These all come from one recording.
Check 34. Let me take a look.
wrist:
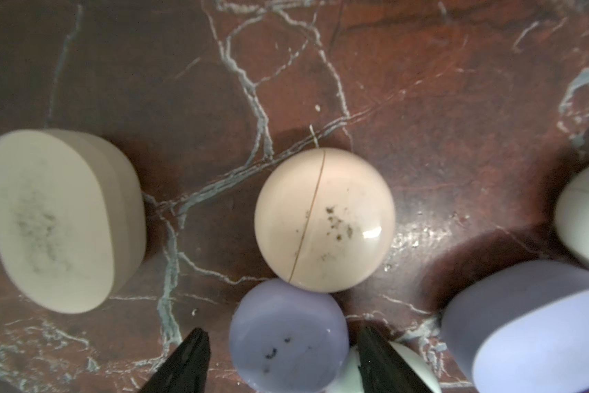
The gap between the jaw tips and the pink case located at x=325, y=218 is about 5 cm.
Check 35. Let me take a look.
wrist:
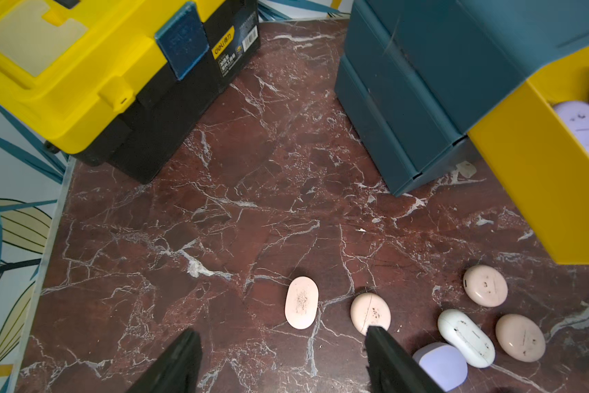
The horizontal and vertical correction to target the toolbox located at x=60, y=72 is 21 cm to the left and 9 cm up.
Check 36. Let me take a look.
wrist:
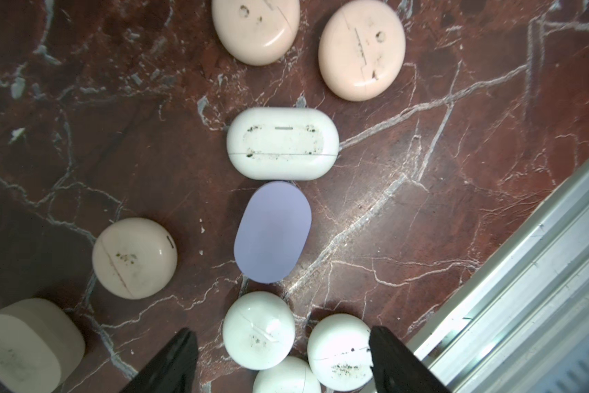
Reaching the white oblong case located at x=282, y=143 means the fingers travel 0 cm to the left, 6 cm up and 7 cm forward.
